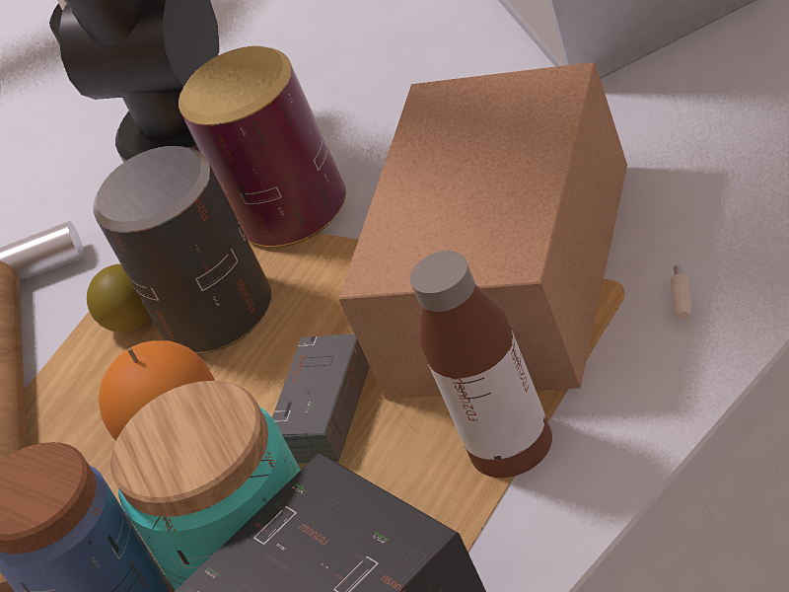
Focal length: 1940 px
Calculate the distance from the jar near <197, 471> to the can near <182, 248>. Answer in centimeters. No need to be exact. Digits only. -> 20
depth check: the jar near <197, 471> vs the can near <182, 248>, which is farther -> can
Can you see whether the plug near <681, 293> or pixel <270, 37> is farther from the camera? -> pixel <270, 37>
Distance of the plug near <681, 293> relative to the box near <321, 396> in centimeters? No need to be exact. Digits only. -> 21
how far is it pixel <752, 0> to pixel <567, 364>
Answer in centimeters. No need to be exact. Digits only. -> 34
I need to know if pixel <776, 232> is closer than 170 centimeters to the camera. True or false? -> True
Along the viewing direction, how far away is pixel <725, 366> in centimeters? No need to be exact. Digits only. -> 104
